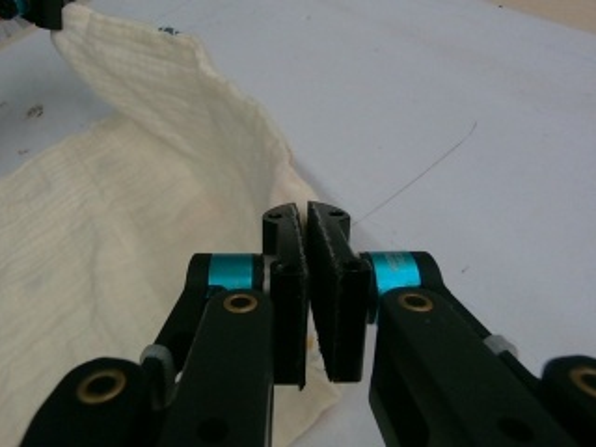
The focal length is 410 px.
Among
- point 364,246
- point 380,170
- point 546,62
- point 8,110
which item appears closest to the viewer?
point 364,246

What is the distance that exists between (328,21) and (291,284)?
327 millimetres

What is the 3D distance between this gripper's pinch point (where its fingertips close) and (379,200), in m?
0.128

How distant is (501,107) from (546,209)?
7.8 centimetres

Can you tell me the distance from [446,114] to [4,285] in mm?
297

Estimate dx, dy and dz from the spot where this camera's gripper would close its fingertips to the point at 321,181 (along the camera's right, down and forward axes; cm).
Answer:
(1.5, -3.1, 13.2)

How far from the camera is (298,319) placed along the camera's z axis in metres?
0.079

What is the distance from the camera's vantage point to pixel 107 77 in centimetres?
25.3

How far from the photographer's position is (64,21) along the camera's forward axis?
0.799 ft

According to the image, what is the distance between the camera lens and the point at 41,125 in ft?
1.103

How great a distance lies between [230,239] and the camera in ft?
0.757

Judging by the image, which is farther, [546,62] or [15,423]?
[546,62]

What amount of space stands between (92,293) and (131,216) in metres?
0.055

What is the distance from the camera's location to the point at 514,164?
0.229 meters

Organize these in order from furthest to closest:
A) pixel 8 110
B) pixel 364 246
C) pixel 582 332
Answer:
1. pixel 8 110
2. pixel 364 246
3. pixel 582 332

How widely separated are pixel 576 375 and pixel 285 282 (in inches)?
1.80

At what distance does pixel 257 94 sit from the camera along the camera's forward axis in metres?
0.306

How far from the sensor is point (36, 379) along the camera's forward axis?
19.9cm

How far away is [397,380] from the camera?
6.8 cm

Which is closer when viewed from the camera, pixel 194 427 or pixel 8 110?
pixel 194 427

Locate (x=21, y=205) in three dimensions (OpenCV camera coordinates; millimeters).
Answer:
(-205, -13, 280)

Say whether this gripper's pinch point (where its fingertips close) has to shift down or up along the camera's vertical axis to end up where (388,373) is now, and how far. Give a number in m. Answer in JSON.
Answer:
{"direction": "down", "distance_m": 0.019}

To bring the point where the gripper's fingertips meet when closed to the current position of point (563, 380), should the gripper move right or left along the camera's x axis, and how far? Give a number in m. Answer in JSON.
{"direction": "right", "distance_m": 0.038}

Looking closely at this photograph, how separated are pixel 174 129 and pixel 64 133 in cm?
13.4

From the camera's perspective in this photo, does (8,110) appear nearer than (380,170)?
No

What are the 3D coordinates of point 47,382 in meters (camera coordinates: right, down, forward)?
(-0.129, 0.082, 0.197)

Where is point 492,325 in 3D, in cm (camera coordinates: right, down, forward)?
(8.3, 4.4, 18.2)
